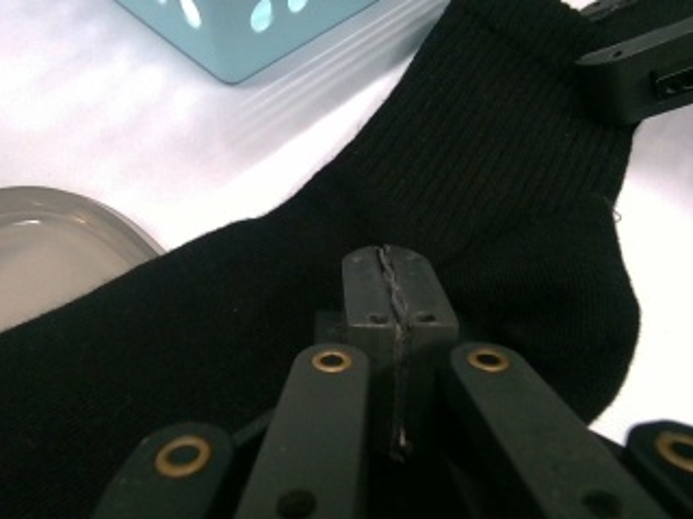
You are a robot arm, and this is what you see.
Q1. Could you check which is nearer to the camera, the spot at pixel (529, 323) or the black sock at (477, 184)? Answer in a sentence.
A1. Between the spot at pixel (529, 323) and the black sock at (477, 184), the one closer to the camera is the spot at pixel (529, 323).

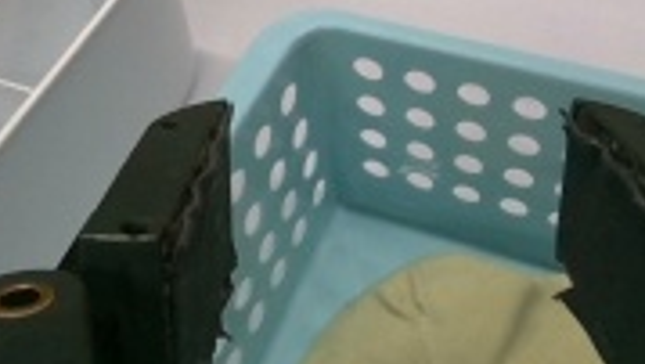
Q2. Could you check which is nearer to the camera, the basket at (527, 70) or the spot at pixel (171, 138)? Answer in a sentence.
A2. Between the basket at (527, 70) and the spot at pixel (171, 138), the one closer to the camera is the spot at pixel (171, 138).

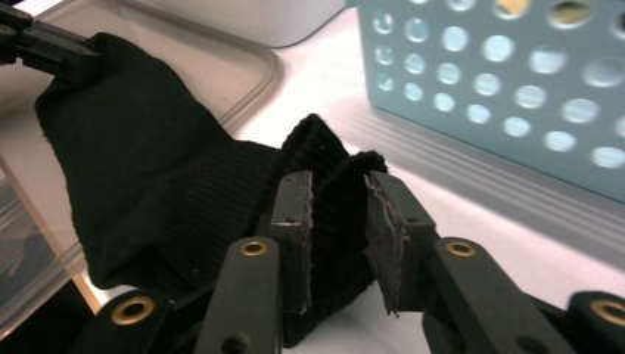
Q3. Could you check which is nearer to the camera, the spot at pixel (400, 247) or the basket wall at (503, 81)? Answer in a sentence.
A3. Between the spot at pixel (400, 247) and the basket wall at (503, 81), the one closer to the camera is the spot at pixel (400, 247).

